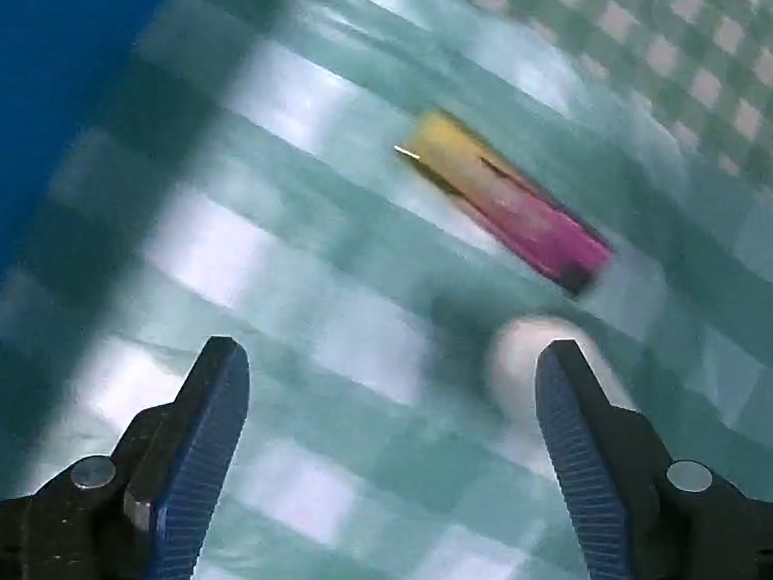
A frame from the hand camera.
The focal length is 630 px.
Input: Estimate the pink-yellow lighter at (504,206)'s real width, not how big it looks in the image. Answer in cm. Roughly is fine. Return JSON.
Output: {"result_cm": 2}
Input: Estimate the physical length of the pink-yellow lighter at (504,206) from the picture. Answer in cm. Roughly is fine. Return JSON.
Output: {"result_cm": 8}
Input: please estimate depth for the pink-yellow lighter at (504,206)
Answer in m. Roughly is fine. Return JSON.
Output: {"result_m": 0.20}
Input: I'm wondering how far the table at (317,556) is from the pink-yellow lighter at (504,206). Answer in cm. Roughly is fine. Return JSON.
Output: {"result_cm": 14}
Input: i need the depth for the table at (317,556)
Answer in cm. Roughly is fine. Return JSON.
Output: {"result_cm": 20}
